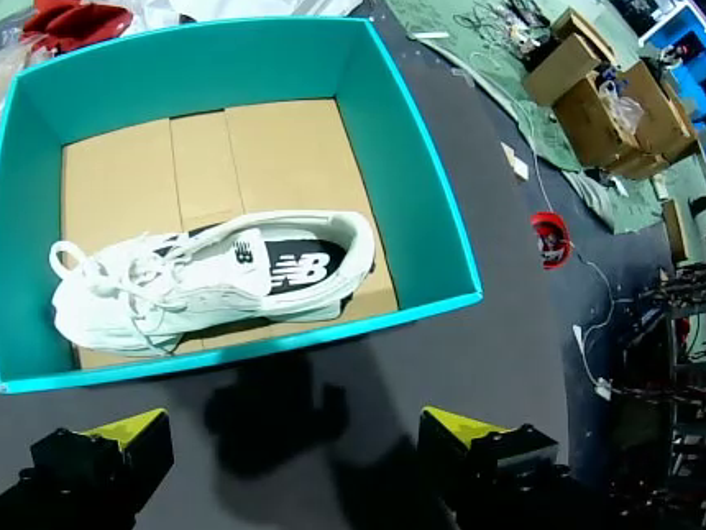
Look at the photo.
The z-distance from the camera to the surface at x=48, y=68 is 19.1 cm.
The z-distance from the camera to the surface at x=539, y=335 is 45.3 cm.
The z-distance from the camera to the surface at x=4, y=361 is 14.1 cm.
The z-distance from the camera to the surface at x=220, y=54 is 28.9 cm.
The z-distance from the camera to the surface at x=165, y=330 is 23.2 cm.
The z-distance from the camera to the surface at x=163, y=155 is 33.4 cm.
